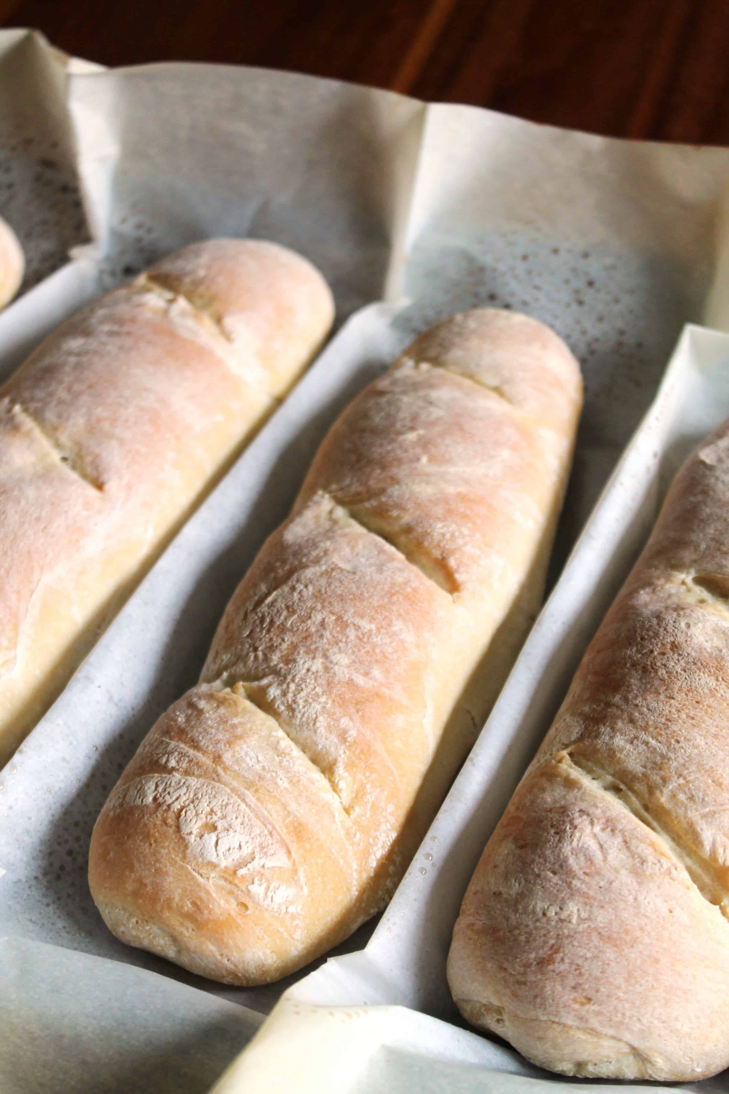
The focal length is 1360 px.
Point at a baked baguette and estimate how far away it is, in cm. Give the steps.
Location: (351, 665)
Endpoints: (176, 960), (542, 326)
Span in pixels = √((542 − 176)² + (960 − 326)²) = 732 px
Actual span ≈ 22.0 cm
Depth = focal length × actual span ÷ span in pixels = 1360 × 22.0 ÷ 732 = 40.9 cm
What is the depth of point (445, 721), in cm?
41.6
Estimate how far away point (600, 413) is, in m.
0.537
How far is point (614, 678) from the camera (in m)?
0.393
